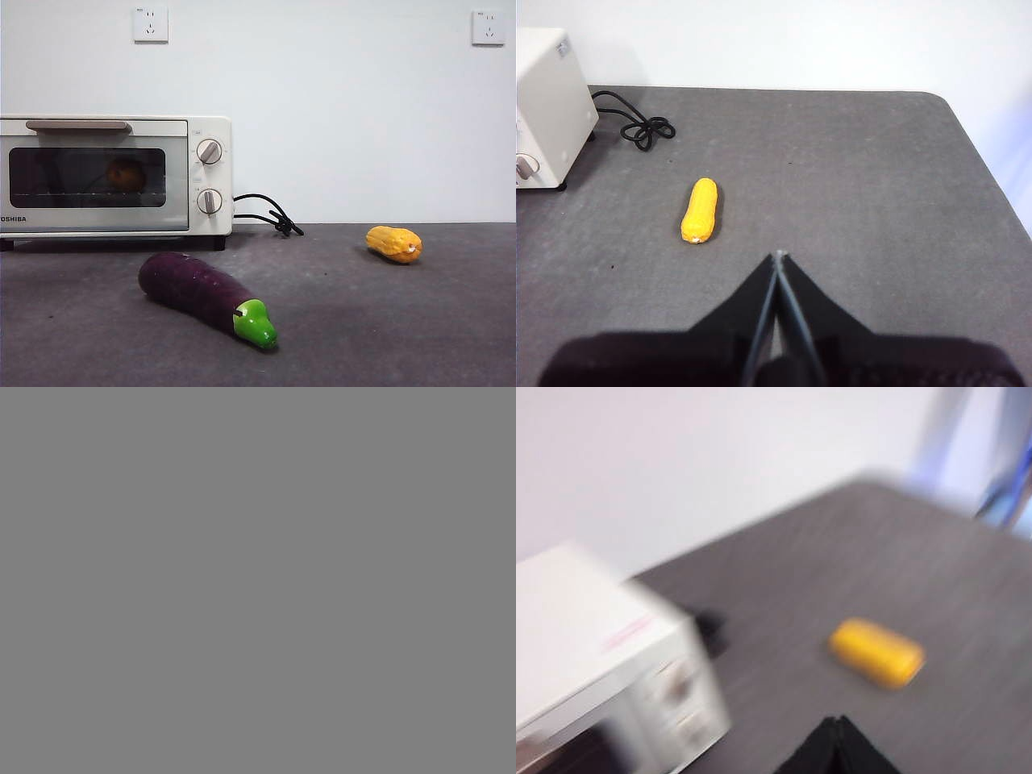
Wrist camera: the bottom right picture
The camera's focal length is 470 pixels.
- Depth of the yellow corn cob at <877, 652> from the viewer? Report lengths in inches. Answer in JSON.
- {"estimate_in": 24.6}
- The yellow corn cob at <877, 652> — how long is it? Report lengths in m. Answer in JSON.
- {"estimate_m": 0.135}
